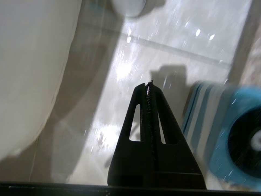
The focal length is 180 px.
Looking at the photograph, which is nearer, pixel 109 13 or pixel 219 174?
pixel 219 174

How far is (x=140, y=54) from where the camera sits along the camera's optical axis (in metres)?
0.342

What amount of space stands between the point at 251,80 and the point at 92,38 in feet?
0.986

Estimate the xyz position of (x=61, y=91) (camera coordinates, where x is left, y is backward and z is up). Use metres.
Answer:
(0.141, -0.356, 0.013)

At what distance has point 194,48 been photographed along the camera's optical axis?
0.335 meters

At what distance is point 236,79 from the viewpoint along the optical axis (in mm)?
312

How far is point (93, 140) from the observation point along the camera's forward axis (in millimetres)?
364

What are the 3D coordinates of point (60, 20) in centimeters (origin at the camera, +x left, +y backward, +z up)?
(11.5, -28.7, 12.8)

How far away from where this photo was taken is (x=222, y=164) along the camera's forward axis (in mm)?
180

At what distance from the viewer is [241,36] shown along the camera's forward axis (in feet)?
1.078

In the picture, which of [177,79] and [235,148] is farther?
[177,79]

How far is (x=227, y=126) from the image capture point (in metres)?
0.178

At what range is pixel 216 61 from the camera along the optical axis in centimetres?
33.5

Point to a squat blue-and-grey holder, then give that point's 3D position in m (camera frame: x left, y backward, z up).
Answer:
(251, 136), at (-0.130, -0.185, -0.041)

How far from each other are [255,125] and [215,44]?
0.202m

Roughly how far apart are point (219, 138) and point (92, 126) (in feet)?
0.818

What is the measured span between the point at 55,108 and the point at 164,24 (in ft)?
0.900

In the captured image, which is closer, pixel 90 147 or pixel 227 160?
pixel 227 160
